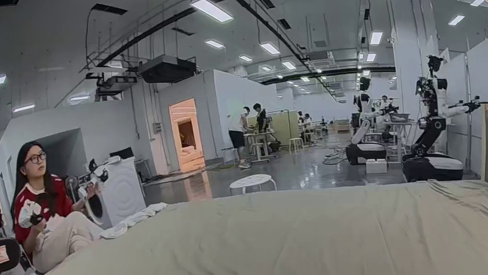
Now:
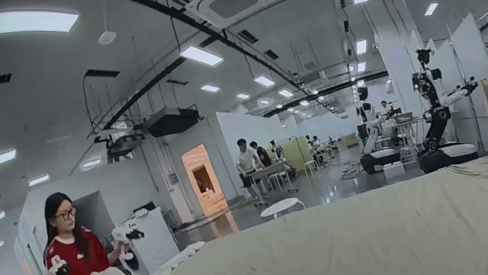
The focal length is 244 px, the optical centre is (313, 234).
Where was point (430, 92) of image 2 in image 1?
[432, 100]
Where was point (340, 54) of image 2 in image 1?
[353, 40]
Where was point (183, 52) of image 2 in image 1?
[195, 3]
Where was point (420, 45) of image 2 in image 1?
[434, 51]
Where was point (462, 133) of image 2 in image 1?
[452, 147]
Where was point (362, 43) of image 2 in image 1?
[378, 34]
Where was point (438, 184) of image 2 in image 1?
[412, 198]
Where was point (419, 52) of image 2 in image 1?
[431, 58]
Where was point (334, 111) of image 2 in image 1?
[332, 94]
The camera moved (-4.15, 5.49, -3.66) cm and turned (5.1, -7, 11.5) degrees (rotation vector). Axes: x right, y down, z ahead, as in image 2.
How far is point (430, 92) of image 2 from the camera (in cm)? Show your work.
In image 1: (432, 100)
Lens distortion: too large to triangulate
Depth: about 223.2 cm
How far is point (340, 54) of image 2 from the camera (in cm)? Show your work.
In image 1: (353, 40)
Lens distortion: too large to triangulate
Depth: about 636.8 cm
